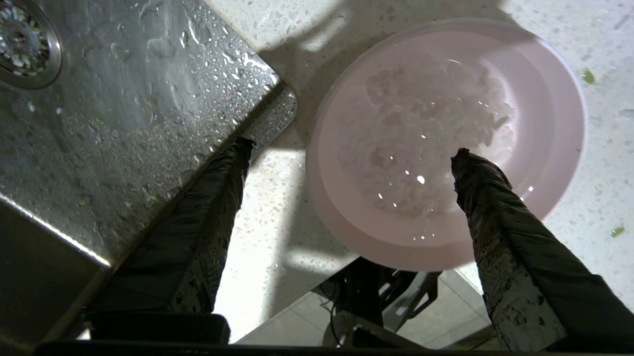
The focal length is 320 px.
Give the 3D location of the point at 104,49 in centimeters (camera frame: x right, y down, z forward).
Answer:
(-11.7, -7.1, 17.2)

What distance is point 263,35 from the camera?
6.35 inches

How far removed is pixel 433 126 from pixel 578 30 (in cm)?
8.1

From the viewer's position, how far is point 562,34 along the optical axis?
16.1 cm

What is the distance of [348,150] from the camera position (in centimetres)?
18.4

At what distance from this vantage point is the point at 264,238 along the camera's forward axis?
223mm

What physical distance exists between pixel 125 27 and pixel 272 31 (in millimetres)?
78

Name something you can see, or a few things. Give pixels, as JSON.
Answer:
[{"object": "sink", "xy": [99, 99]}]

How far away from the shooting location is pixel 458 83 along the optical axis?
0.170 meters

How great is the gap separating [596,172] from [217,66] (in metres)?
0.230

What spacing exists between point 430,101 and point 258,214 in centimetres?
12.6

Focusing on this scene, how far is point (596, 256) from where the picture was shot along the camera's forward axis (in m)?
0.228

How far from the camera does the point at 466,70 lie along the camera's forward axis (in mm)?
167

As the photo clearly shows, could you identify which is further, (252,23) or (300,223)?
(300,223)

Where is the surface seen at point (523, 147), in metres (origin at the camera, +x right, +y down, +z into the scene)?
(0.117, -0.020, 0.187)

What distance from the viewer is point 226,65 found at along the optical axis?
16.9 centimetres
